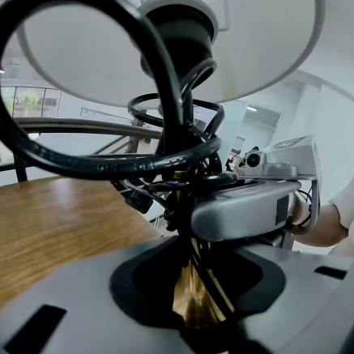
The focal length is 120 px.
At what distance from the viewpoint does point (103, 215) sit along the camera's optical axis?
47.8 cm

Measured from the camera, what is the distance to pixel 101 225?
424 millimetres

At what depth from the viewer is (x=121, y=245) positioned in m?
0.38

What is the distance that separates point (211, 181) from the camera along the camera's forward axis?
0.246 ft

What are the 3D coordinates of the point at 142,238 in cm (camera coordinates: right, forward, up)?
(-13.5, 43.0, -23.0)

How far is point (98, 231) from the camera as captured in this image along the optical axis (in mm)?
398

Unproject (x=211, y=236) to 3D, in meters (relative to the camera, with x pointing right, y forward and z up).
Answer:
(0.022, 0.074, -0.040)

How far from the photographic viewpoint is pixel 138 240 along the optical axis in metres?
0.42

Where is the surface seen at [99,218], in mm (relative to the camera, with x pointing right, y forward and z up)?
(-320, 454, -166)

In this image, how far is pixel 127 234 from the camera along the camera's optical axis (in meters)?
0.43

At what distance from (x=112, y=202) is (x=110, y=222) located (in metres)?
0.13

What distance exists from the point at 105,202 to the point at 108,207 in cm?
4.1

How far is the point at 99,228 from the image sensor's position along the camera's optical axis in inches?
16.10

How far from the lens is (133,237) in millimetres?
423
